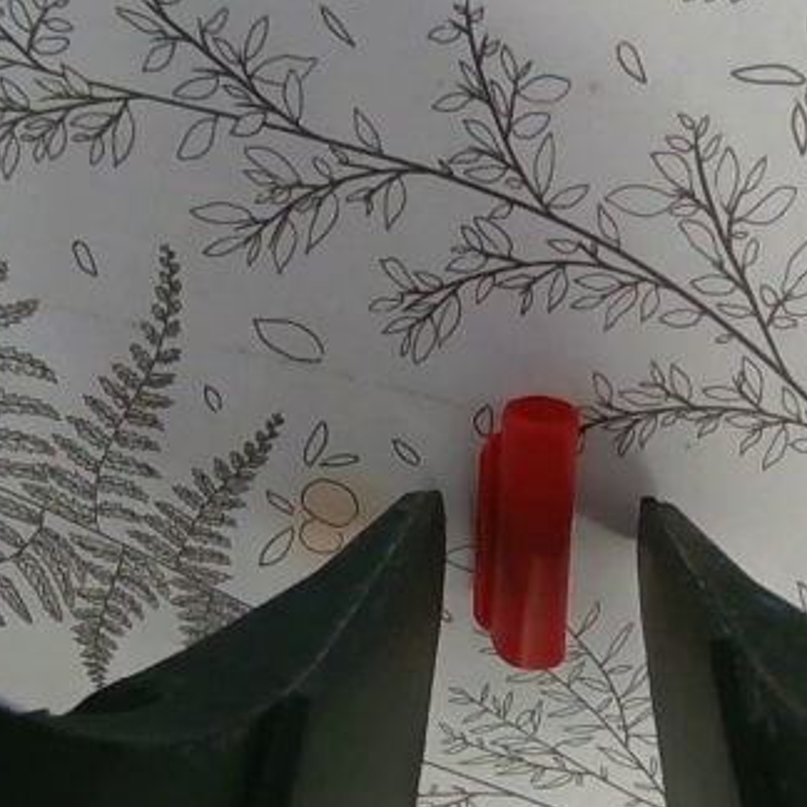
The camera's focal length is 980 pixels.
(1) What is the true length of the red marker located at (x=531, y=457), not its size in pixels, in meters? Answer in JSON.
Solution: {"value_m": 0.041}
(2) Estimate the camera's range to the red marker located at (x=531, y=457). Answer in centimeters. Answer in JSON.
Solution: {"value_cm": 13.7}
